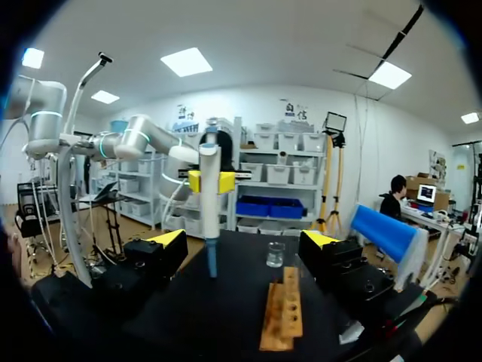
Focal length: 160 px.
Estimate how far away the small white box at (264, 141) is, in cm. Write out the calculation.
True span ~ 25.9 cm
Edges: (254, 141), (274, 141)
Apparent span = 274 - 254 = 20 px
Depth = focal length * true span / apparent span = 160 * 25.9 / 20 = 207.2 cm
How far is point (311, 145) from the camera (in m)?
1.850
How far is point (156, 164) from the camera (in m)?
2.546
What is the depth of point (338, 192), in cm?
189.5
